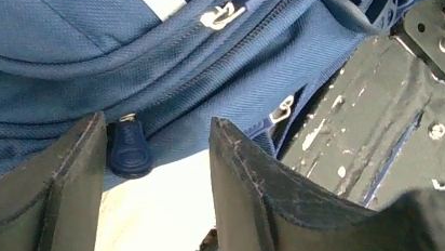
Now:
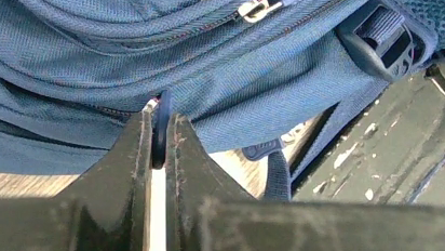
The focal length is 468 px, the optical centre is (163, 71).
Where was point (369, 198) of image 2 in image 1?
[342, 175]
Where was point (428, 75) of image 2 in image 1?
[392, 34]
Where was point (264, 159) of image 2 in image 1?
hidden
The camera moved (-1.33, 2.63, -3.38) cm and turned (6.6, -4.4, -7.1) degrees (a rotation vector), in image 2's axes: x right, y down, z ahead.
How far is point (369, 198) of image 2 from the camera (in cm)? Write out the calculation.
Match in image 1: (342, 175)
Lens distortion: small
Corrected for the turn = (342, 175) rotated by (-6.6, 4.4, 7.1) degrees = (373, 263)
Shift in y = 263 - 198 = 65 px
Pixels from centre = 263 - 71 = 192 px
Depth = (focal length × move down - pixels from centre × move ahead) / shift = (468 × 2.63 - 192 × (-3.38)) / 65 = (1230.84 - (-648.96)) / 65 = 1879.8 / 65 = 28.9 cm
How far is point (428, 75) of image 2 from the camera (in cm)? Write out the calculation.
Match in image 1: (392, 34)
Lens distortion: small
Corrected for the turn = (392, 34) rotated by (-6.6, 4.4, 7.1) degrees = (438, 120)
Shift in y = 120 - 75 = 45 px
Pixels from centre = 120 - 71 = 49 px
Depth = (focal length × move down - pixels from centre × move ahead) / shift = (468 × 2.63 - 49 × (-3.38)) / 45 = (1230.84 - (-165.62)) / 45 = 1396.46 / 45 = 31.0 cm
